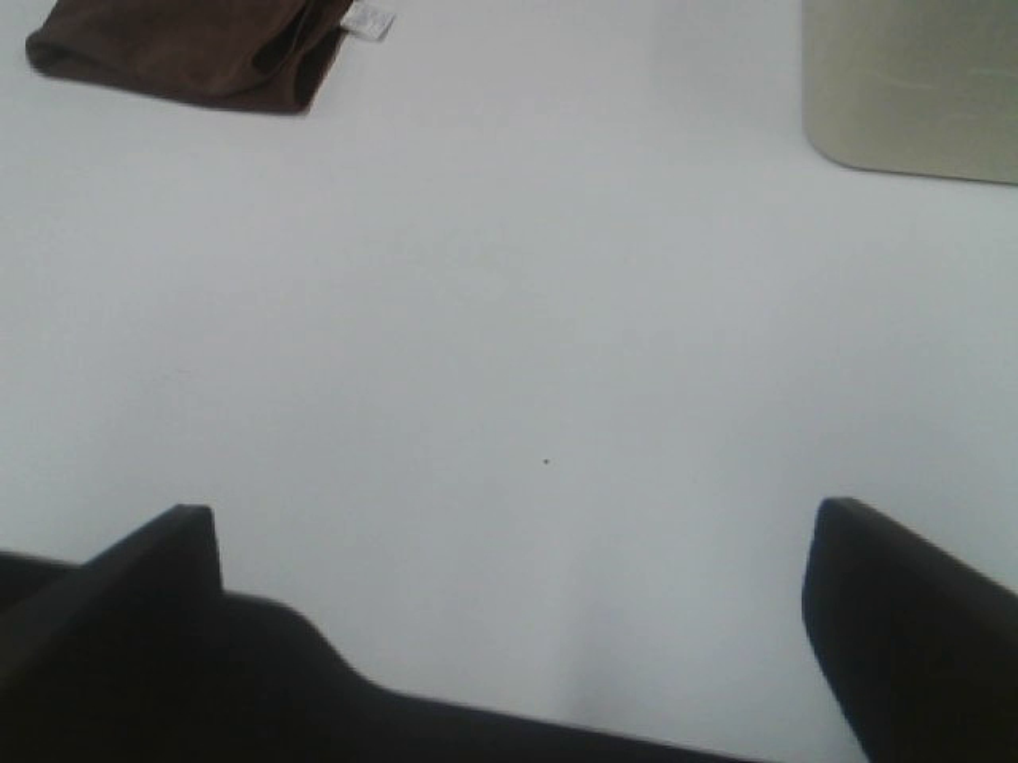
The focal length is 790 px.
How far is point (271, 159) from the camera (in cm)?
43.7
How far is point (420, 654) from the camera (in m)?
0.325
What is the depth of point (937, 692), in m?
0.089
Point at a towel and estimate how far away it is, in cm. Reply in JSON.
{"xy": [198, 46], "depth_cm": 46.6}
